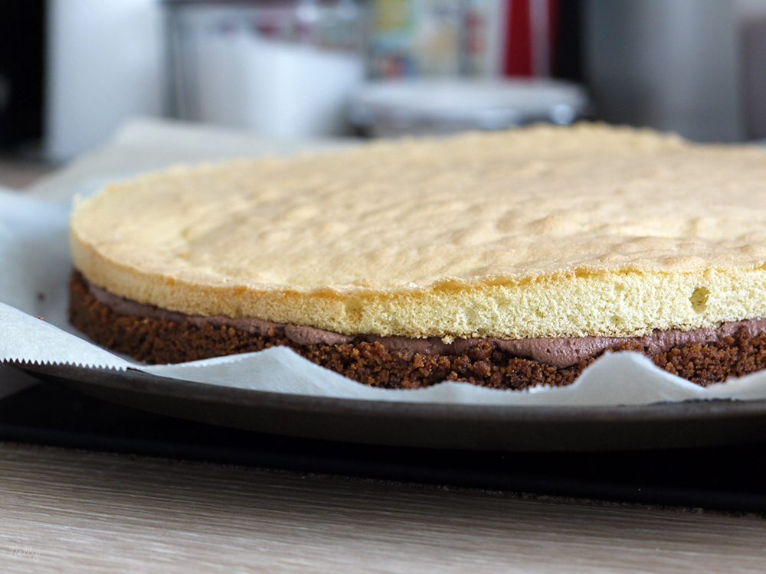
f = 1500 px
distance camera to the white blurred object located at (462, 105): 110.4 cm.
